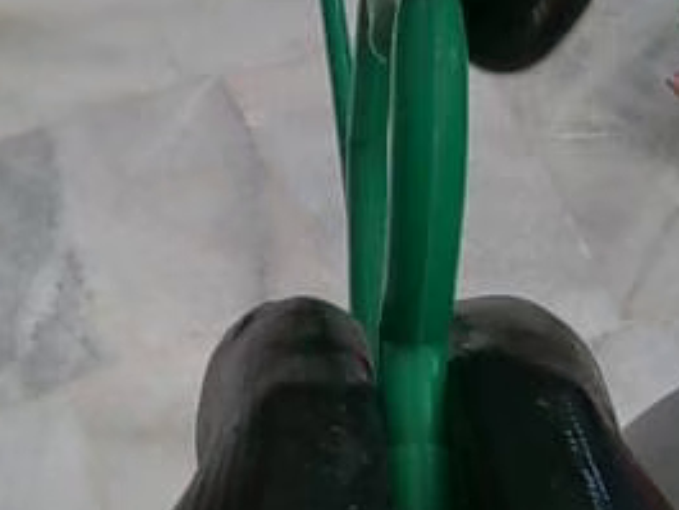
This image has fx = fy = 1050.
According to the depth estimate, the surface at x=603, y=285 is 100.7 centimeters from the camera.
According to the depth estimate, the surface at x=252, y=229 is 96.2 centimeters from the camera.
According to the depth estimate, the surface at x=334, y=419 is 6.9 centimeters from the camera.
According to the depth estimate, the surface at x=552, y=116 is 109.5 centimeters from the camera.
